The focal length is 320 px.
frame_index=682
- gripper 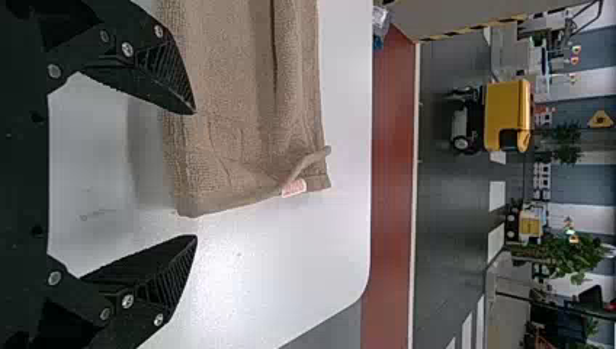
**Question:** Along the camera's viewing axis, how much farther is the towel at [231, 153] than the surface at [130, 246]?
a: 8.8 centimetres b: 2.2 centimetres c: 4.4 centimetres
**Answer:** c

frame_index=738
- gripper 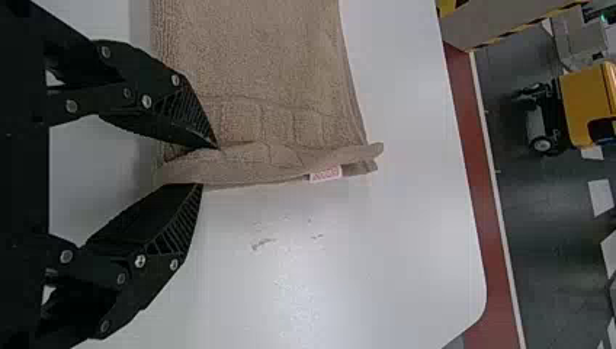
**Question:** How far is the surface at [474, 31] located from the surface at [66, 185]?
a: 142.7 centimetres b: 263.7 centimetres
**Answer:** b

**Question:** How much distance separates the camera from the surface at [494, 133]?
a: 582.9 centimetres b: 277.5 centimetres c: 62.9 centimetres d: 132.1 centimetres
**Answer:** b

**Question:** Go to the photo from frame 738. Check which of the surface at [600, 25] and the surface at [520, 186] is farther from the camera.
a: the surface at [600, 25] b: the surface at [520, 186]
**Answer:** a

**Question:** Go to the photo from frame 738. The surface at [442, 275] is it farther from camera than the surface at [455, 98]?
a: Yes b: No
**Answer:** b

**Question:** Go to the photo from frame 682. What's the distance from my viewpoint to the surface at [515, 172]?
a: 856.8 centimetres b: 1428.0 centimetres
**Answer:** a

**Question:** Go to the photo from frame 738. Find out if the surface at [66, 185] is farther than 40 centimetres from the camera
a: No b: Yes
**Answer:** a

